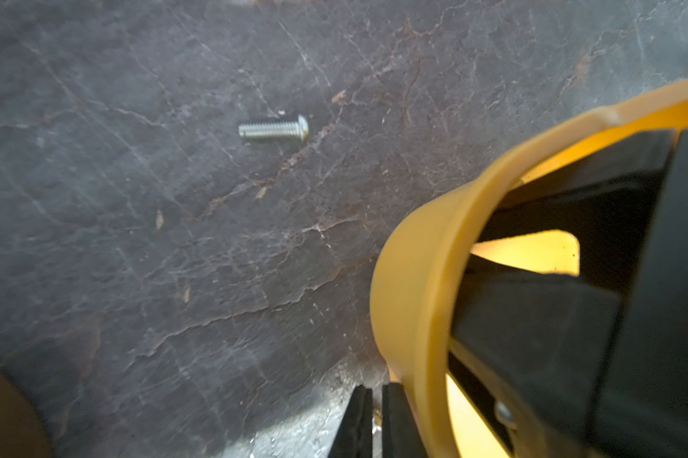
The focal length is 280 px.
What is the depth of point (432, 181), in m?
0.131
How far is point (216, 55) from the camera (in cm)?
9.8
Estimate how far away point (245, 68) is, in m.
0.101
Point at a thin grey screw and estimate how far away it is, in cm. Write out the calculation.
Position in the image: (258, 129)
Edges: (239, 125), (308, 129)
Apparent span = sqrt((308 - 239)^2 + (129 - 125)^2) = 69 px
Physical span ≈ 2.5 cm
Distance from the camera = focal length * physical span / apparent span = 280 * 2.5 / 69 = 10.1 cm
